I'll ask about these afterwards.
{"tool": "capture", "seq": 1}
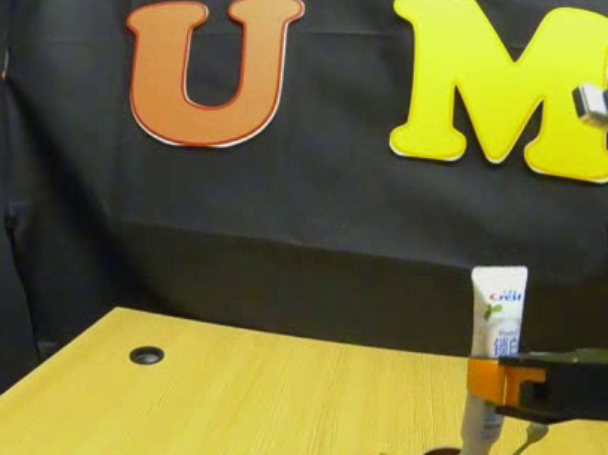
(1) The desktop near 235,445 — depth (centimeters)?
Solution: 47.9 centimeters
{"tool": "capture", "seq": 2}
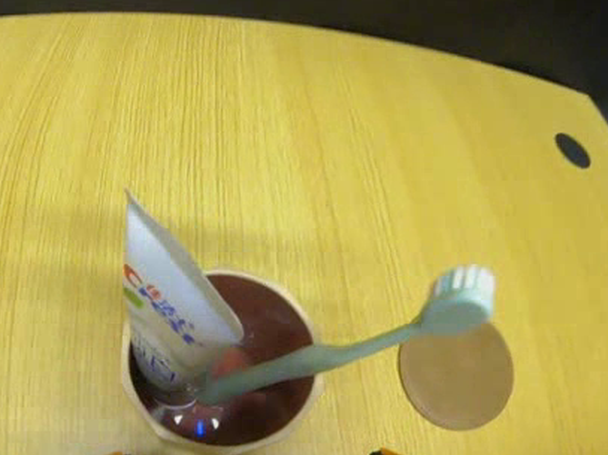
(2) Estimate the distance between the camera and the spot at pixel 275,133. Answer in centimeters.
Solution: 36.2 centimeters
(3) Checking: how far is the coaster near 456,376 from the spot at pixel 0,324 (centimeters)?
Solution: 29.0 centimeters
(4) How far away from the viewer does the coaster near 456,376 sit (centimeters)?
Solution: 28.9 centimeters
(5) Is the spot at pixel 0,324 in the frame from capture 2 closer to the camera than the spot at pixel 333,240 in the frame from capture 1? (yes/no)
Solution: Yes
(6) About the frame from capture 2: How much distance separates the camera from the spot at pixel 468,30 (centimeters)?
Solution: 45.6 centimeters
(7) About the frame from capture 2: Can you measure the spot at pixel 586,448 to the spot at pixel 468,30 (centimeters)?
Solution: 46.4 centimeters
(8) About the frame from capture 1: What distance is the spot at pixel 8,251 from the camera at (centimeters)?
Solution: 71.4 centimeters
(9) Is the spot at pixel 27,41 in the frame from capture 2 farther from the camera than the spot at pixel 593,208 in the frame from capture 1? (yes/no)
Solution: No
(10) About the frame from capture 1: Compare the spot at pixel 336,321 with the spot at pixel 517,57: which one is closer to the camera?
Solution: The spot at pixel 517,57
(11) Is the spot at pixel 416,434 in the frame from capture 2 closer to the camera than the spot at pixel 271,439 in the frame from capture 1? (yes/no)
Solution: Yes
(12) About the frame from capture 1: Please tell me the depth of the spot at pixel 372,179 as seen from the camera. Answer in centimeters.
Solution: 67.1 centimeters
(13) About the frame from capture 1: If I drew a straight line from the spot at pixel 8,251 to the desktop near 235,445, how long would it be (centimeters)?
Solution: 55.0 centimeters
